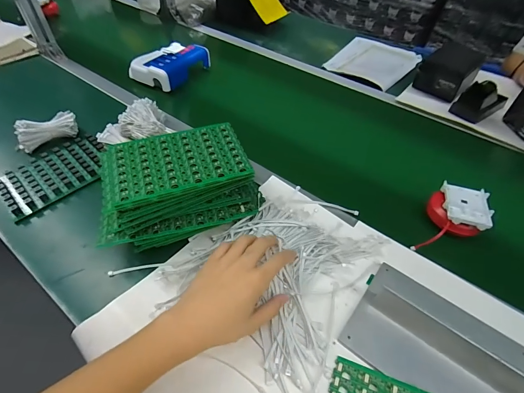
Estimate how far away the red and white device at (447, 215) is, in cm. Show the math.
Edge pixels: (410, 248), (489, 194)
True size ~ 15.5 cm
Size in pixels = sqrt((489 - 410)**2 + (248 - 194)**2) = 96 px
Focal length ~ 300 px
Distance = focal length * true size / size in pixels = 300 * 15.5 / 96 = 48.4 cm
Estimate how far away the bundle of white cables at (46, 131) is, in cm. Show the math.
Edge pixels: (17, 139), (78, 126)
True size ~ 12.4 cm
Size in pixels = sqrt((78 - 17)**2 + (139 - 126)**2) = 62 px
Distance = focal length * true size / size in pixels = 300 * 12.4 / 62 = 60.0 cm
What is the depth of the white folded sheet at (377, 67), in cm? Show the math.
Edge pixels: (322, 66), (421, 57)
True size ~ 31.6 cm
Size in pixels = sqrt((421 - 322)**2 + (66 - 57)**2) = 99 px
Distance = focal length * true size / size in pixels = 300 * 31.6 / 99 = 95.8 cm
